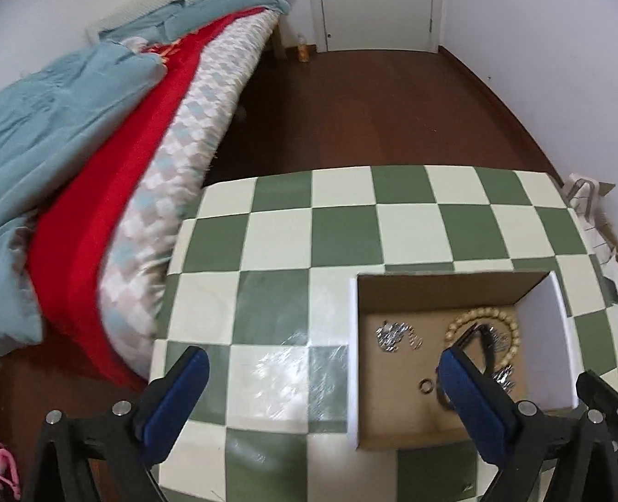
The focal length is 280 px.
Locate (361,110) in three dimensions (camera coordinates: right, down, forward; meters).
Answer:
(0.239, -0.664, 1.191)

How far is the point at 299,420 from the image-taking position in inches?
8.12

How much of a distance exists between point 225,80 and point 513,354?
79.2 centimetres

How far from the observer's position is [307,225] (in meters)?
0.31

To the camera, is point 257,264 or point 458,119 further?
point 458,119

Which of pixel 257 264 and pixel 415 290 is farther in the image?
pixel 257 264

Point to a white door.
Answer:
[376,0]

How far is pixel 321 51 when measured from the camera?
67.37 inches

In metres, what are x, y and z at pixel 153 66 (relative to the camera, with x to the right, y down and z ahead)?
(-0.407, -0.481, 0.534)

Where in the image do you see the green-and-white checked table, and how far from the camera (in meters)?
(274, 304), 0.267 meters

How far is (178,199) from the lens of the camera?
0.40 m

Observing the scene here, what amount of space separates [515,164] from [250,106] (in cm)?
131.4

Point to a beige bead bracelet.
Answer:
(474, 317)

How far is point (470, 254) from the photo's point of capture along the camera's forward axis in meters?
0.27

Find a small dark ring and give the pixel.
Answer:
(426,385)

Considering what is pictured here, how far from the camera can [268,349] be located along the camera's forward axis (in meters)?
0.24

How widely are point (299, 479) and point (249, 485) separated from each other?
0.05m

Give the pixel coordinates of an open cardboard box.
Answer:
(454, 435)

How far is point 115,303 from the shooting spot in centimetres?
27.8

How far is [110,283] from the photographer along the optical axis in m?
0.28

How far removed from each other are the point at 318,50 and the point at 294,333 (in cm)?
213.7

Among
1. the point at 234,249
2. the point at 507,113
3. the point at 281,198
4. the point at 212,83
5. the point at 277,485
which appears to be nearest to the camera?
the point at 277,485
